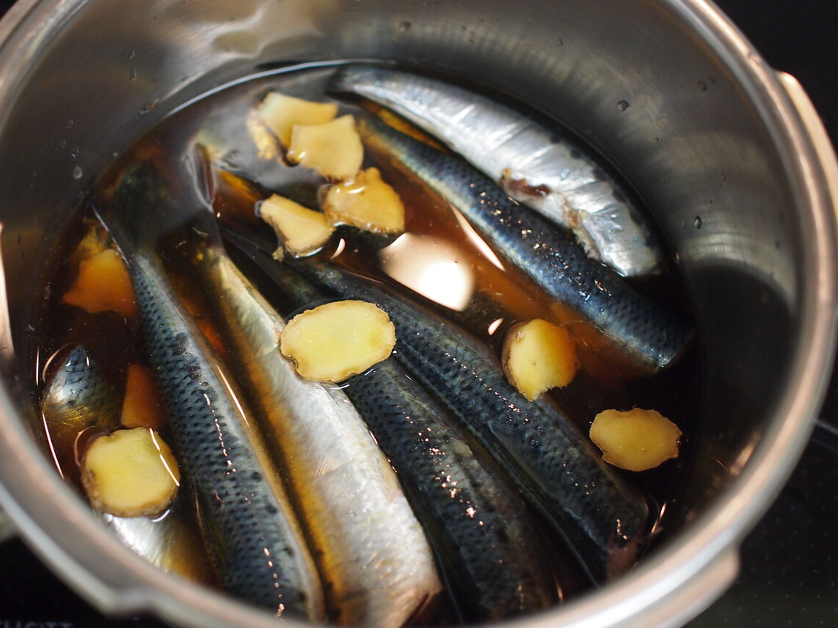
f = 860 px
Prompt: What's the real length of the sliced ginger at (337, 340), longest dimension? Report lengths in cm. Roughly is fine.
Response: It measures roughly 4 cm.

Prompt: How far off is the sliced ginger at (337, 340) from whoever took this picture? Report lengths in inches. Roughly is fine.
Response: Roughly 11 in from the viewpoint.

